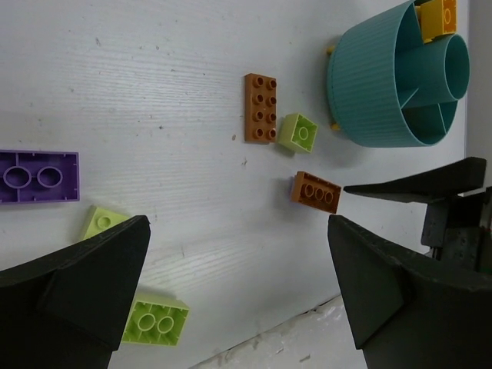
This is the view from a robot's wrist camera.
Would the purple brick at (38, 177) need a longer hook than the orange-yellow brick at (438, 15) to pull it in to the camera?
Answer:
no
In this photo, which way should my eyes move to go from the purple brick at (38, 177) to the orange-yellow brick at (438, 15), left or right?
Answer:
right
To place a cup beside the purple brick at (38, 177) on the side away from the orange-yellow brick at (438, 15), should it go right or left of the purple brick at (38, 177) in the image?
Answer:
left
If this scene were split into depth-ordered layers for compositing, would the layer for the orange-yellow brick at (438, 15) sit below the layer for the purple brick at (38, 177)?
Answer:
yes
